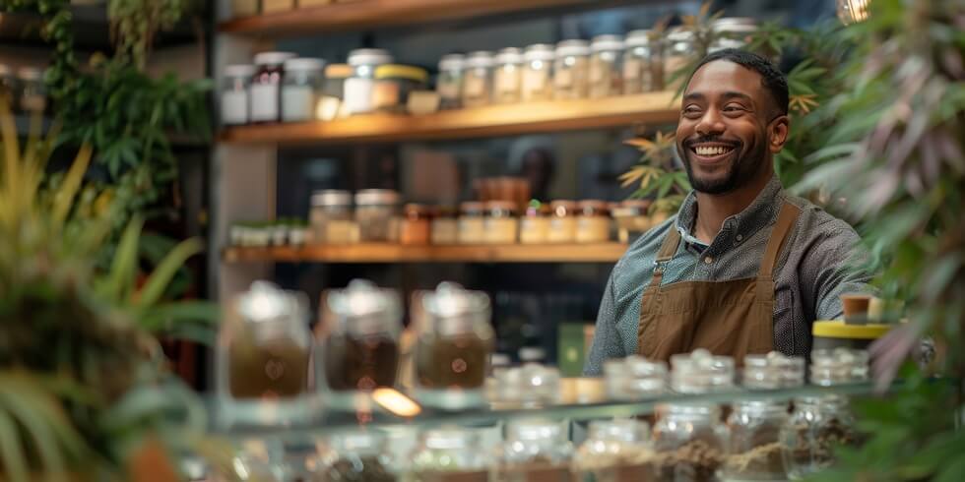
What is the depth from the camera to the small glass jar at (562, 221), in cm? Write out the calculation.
Edges: (563, 199), (561, 242)
True size parallel to the image plane ~ 14.3 cm
Size in the image = sqrt((563 - 561)**2 + (242 - 199)**2) = 43 px
Focal length ~ 1280 px
Distance = focal length * true size / size in the image = 1280 * 14.3 / 43 = 425.7 cm
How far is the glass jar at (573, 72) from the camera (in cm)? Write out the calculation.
Edges: (572, 39), (569, 98)
True size parallel to the image plane ~ 19.2 cm
Size in the image = sqrt((572 - 569)**2 + (98 - 39)**2) = 59 px
Distance = focal length * true size / size in the image = 1280 * 19.2 / 59 = 416.5 cm
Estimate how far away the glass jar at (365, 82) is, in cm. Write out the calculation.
Edges: (371, 48), (361, 113)
True size parallel to the image plane ~ 23.7 cm
Size in the image = sqrt((371 - 361)**2 + (113 - 48)**2) = 66 px
Distance = focal length * true size / size in the image = 1280 * 23.7 / 66 = 459.6 cm
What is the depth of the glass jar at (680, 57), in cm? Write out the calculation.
Edges: (677, 26), (679, 84)
True size parallel to the image plane ~ 17.1 cm
Size in the image = sqrt((679 - 677)**2 + (84 - 26)**2) = 58 px
Distance = focal length * true size / size in the image = 1280 * 17.1 / 58 = 377.4 cm
